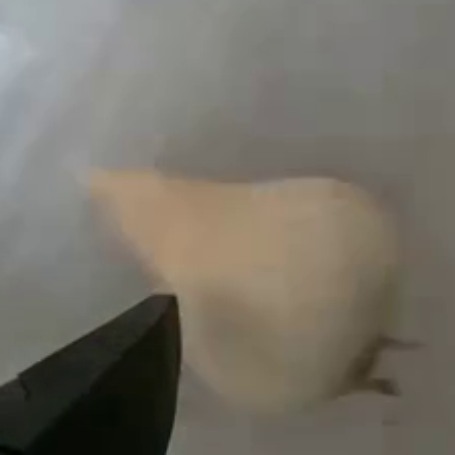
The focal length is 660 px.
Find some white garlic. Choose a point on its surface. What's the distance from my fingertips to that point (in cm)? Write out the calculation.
Where the fingertips would meet: pixel (352, 329), depth: about 11.0 cm
White garlic: pixel (275, 309), depth: about 14.0 cm
Forward = object depth - fingertip depth = 14.0 - 11.0 = 3.0 cm
Right of the fingertips: about -1.3 cm
Down from the fingertips: about 0.1 cm
Total distance = sqrt(forward^2 + right^2 + down^2) = sqrt(3.0^2 + (-1.3)^2 + 0.1^2) = 3.3 cm
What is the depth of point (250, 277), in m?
0.140
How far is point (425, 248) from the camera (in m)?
0.168
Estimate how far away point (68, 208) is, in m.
0.140
